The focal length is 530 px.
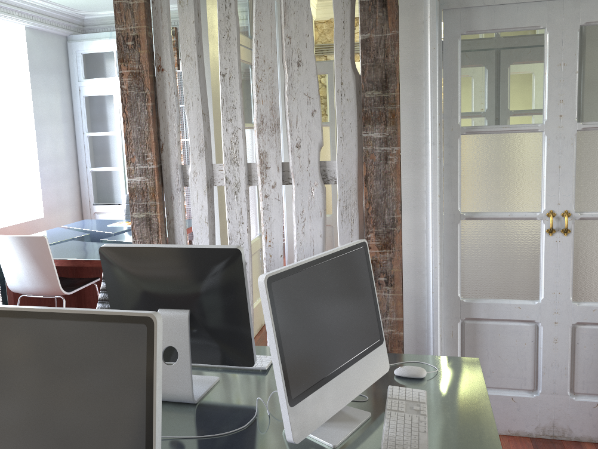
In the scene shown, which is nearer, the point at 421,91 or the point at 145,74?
the point at 421,91

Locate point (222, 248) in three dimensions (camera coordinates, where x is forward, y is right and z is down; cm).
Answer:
(161, -23, 7)

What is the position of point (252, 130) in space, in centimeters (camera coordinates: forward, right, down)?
(403, -36, -72)

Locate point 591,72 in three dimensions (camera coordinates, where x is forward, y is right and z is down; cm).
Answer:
(233, 131, -68)

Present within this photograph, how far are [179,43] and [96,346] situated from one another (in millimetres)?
5915

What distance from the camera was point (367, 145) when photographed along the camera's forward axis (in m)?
2.55

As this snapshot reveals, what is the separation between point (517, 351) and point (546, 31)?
1517 mm

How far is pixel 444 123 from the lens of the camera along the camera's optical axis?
8.18 ft

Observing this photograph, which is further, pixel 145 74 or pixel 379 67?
pixel 145 74

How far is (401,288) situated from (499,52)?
1.21 metres

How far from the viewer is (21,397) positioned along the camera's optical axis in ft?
3.63

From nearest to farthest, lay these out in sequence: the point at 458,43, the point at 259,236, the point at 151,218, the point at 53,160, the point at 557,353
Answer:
the point at 458,43 < the point at 557,353 < the point at 151,218 < the point at 259,236 < the point at 53,160

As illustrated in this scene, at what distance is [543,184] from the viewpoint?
2454 mm

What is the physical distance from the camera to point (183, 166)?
112 inches

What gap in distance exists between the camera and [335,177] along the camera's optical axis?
2.67 metres

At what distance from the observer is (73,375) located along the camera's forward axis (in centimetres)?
108

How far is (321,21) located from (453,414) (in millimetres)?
5220

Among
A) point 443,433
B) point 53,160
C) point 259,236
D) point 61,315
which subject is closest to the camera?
point 61,315

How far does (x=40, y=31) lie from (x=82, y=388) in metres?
5.93

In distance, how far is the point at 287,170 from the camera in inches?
107

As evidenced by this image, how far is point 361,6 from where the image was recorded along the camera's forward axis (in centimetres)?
243

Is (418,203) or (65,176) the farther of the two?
(65,176)

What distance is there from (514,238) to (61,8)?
5374mm
